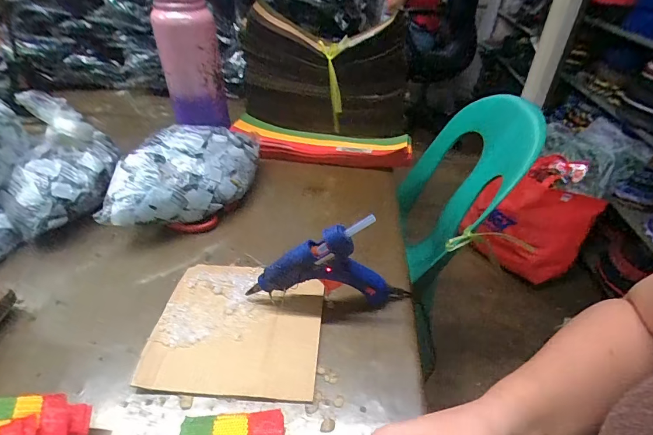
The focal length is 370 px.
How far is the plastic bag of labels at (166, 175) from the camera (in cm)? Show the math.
Edge pixels: (112, 175), (257, 169)
Real size ≈ 19.2 cm
Apparent size = sqrt((257 - 112)^2 + (175 - 169)^2) = 145 px
Distance from the camera = focal length * real size / apparent size = 370 * 19.2 / 145 = 49.0 cm
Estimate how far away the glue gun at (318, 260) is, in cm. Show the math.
Edge pixels: (246, 292), (409, 296)
Real size ≈ 16.1 cm
Apparent size = sqrt((409 - 246)^2 + (296 - 292)^2) = 163 px
Distance from the camera = focal length * real size / apparent size = 370 * 16.1 / 163 = 36.5 cm
